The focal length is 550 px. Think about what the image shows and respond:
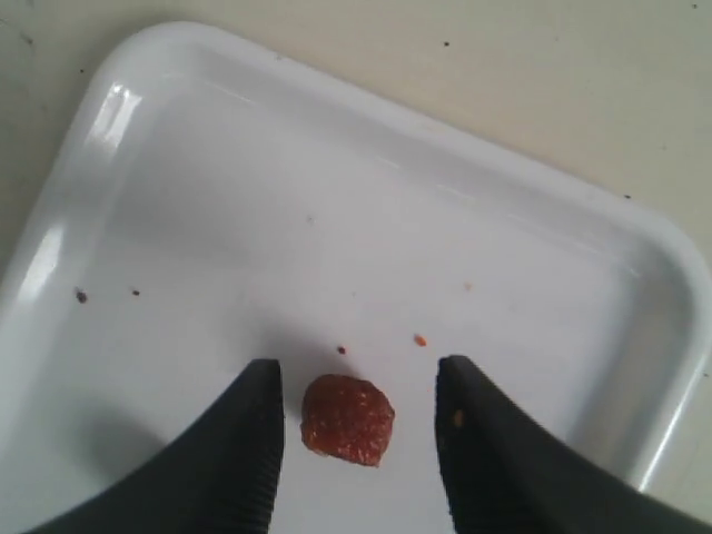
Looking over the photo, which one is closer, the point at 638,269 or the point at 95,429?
the point at 638,269

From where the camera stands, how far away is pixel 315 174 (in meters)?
0.17

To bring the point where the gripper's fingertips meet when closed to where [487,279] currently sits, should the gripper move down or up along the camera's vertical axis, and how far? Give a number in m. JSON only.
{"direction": "up", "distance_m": 0.024}

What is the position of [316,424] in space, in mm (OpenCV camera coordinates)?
(-10, 49, 150)

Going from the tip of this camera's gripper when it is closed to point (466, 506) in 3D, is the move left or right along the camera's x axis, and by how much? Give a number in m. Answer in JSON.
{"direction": "right", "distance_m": 0.018}

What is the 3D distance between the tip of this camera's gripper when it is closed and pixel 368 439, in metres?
0.03

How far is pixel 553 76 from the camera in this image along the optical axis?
0.17m

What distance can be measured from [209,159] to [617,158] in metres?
0.12

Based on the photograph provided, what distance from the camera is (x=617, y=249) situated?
0.16 metres

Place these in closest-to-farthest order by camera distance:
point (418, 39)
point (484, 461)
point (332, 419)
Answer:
point (484, 461) < point (332, 419) < point (418, 39)

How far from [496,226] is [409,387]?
0.180ft

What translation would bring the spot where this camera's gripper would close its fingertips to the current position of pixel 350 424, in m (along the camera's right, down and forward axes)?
(-0.002, 0.014, 0.027)

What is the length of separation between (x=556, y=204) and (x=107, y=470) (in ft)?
0.53

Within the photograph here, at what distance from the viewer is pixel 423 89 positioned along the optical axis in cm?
17.0

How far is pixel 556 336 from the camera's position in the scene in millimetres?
161

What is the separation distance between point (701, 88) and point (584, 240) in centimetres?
5.6

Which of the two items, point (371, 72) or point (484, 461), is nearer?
point (484, 461)

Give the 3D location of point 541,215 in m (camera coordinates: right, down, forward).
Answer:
(0.055, -0.009, 0.161)

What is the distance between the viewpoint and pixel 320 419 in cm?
14.9

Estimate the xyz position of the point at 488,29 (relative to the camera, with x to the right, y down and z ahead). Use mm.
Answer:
(41, -66, 169)

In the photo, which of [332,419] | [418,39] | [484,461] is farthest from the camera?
[418,39]

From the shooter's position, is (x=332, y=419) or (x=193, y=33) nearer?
(x=332, y=419)

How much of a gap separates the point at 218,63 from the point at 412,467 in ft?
0.45

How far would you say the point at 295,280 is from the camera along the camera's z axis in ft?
0.56

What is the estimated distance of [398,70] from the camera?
0.17 meters

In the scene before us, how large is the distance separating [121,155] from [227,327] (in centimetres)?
6.5

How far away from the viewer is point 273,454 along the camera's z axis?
10.7 cm
